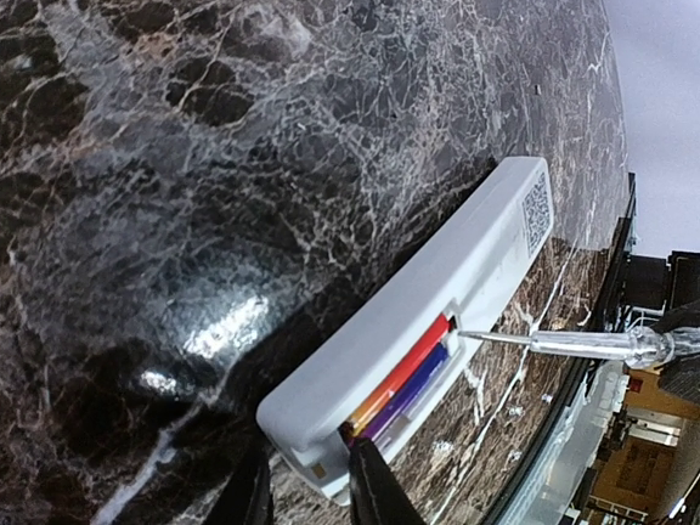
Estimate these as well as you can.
Dragging the QR code seen at <537, 199> to the right in the image: away from the centre or toward the centre? Away from the centre
A puck slides from the QR code seen at <537, 199> horizontally toward the right border of the image. Will it go over the image's central vertical line? No
